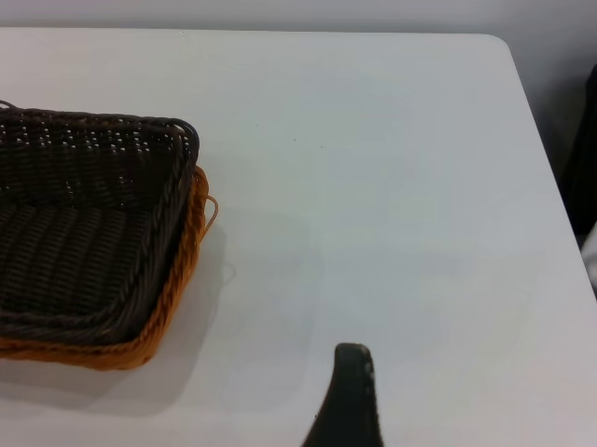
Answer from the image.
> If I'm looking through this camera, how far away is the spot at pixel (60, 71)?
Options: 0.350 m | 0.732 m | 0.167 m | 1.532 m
0.732 m
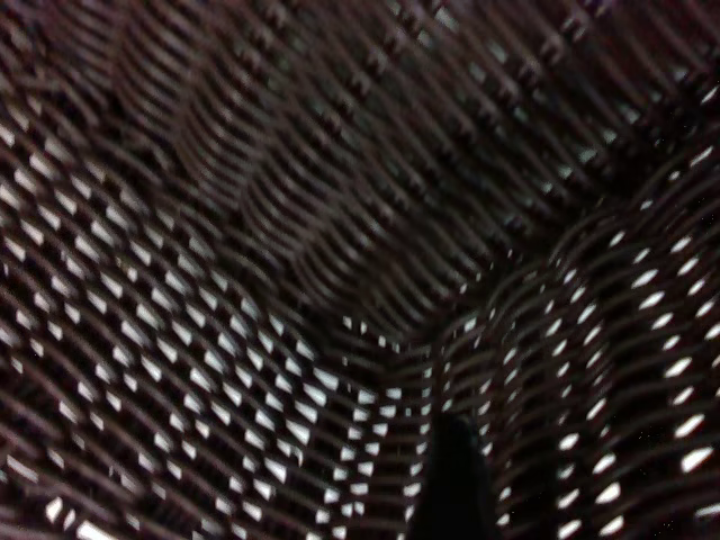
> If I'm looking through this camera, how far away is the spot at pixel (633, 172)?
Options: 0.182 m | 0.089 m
0.182 m
